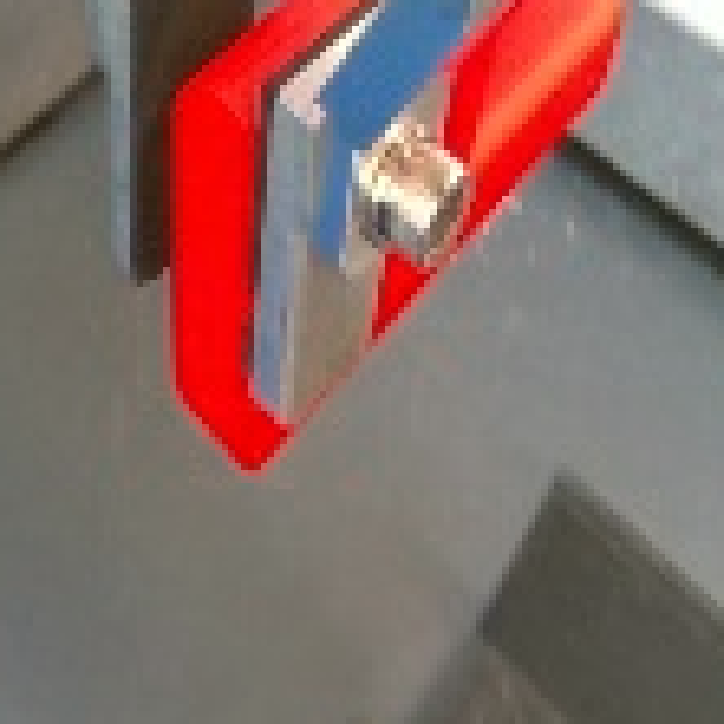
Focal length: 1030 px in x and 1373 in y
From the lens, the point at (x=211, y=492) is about 30.5 centimeters away.
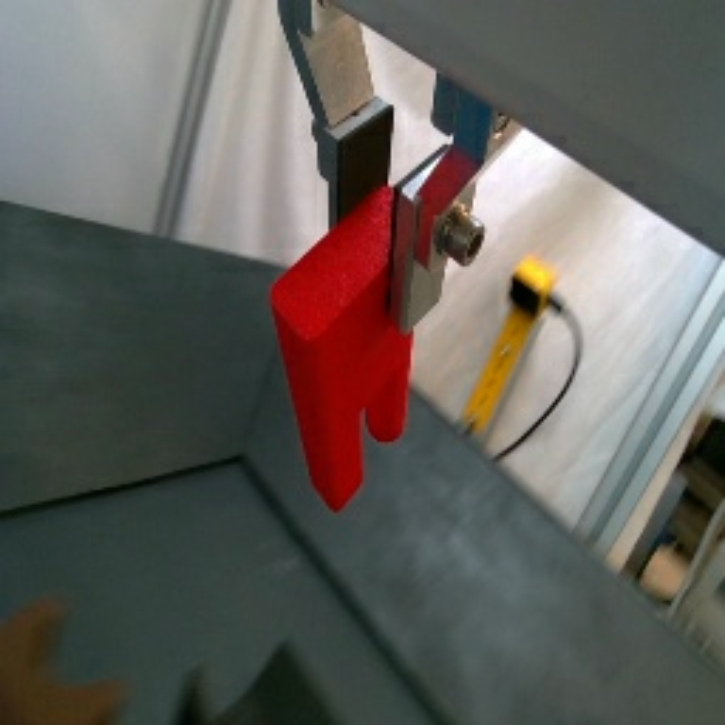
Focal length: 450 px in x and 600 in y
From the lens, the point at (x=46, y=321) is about 40.8 centimeters away.
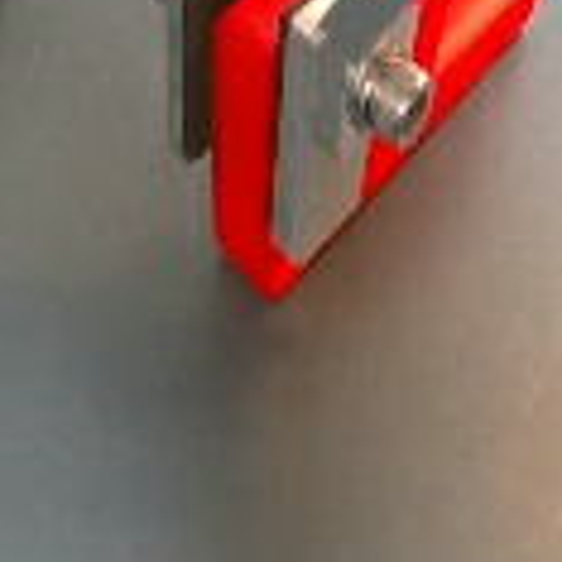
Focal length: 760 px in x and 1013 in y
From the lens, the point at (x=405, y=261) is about 17.3 centimeters away.
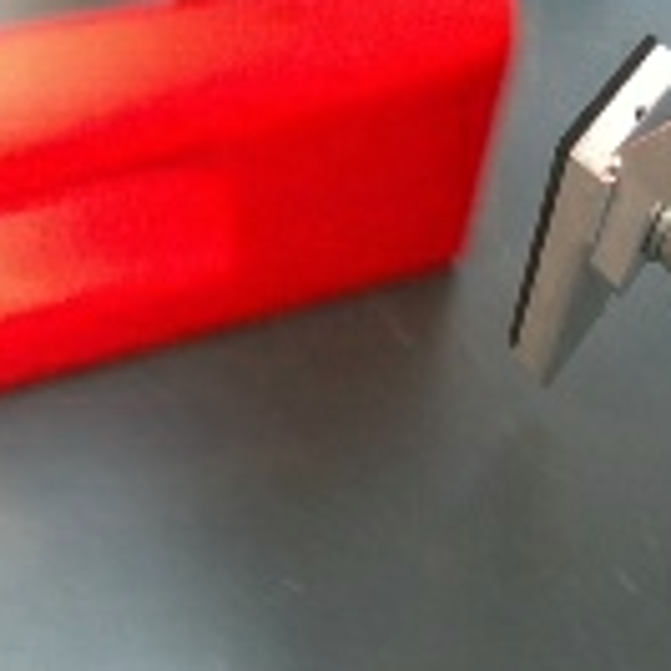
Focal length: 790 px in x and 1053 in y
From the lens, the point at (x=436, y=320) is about 16.0 centimeters away.
